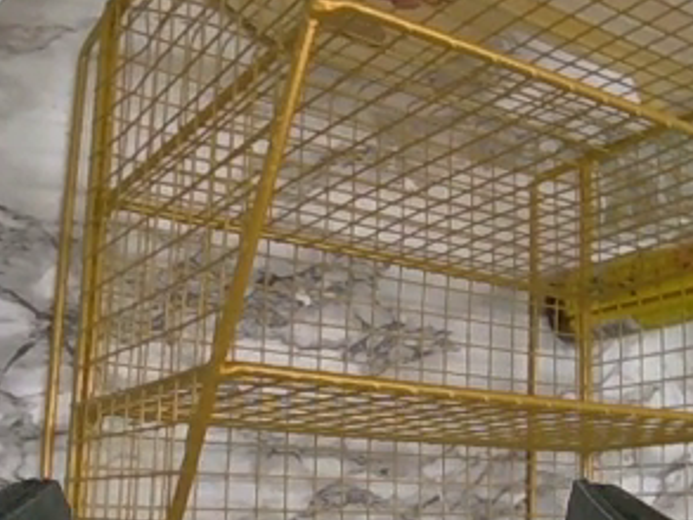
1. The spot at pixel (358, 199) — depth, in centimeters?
The camera is separated from the spot at pixel (358, 199) by 45.4 cm.
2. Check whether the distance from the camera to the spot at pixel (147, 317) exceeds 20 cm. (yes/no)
yes
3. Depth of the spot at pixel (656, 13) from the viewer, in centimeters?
In camera coordinates, the spot at pixel (656, 13) has a depth of 35.1 cm.
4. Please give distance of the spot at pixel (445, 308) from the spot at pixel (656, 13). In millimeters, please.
A straight line from the spot at pixel (445, 308) to the spot at pixel (656, 13) would be 178 mm long.
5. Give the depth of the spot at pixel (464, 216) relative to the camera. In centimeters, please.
From the viewpoint of this photo, the spot at pixel (464, 216) is 48.8 cm away.
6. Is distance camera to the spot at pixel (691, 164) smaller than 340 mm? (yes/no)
no
